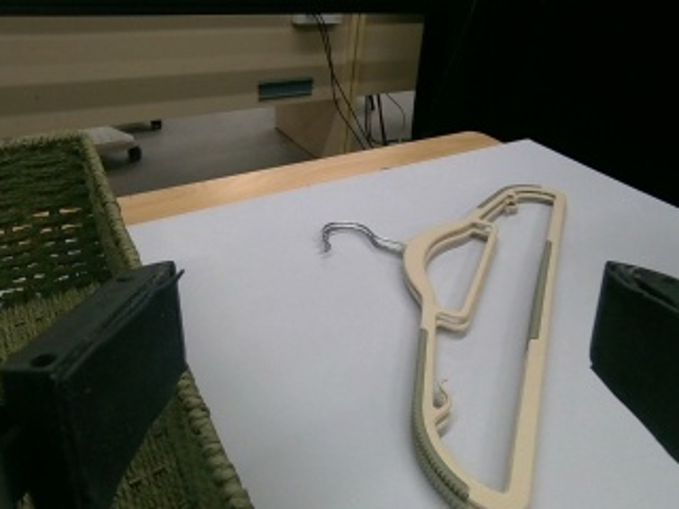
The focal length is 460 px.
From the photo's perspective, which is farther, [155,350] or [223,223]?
[223,223]

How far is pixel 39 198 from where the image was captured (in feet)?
1.020

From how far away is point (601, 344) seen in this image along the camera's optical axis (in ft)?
0.295

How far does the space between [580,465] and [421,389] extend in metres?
0.101

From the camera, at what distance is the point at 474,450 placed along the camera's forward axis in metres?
0.273

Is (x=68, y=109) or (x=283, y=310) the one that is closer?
(x=283, y=310)

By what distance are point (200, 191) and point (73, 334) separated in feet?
1.612

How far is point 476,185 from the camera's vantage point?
0.562m

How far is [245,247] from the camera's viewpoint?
421 mm

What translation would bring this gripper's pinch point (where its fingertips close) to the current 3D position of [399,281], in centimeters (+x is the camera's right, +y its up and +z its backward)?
(4.3, -1.5, -28.6)

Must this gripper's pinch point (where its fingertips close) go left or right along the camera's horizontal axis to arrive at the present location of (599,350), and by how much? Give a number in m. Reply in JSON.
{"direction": "right", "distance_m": 0.042}

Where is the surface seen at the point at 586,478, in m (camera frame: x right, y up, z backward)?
(0.143, -0.129, -0.264)

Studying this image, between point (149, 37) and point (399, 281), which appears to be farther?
point (149, 37)

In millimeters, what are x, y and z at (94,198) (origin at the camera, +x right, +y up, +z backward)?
(-160, 37, -299)

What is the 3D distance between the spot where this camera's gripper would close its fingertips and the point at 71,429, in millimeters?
72

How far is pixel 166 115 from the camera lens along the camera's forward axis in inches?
55.67

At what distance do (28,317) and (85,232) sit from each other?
0.070 m

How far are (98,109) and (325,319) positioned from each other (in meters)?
1.254

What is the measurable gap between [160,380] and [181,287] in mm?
303

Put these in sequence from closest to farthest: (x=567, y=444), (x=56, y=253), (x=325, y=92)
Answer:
1. (x=567, y=444)
2. (x=56, y=253)
3. (x=325, y=92)

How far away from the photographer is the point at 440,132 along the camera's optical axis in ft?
5.238

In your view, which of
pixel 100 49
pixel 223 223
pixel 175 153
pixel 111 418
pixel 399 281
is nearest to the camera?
pixel 111 418

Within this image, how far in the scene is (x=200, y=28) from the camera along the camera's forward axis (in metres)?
1.337

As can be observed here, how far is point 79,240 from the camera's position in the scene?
13.41 inches

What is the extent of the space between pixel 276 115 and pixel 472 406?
2.097 meters

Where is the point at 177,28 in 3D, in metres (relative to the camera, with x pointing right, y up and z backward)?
(-0.462, 0.643, -1.301)

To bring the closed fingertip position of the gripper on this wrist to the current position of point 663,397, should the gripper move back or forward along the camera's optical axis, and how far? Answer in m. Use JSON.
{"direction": "back", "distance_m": 0.037}
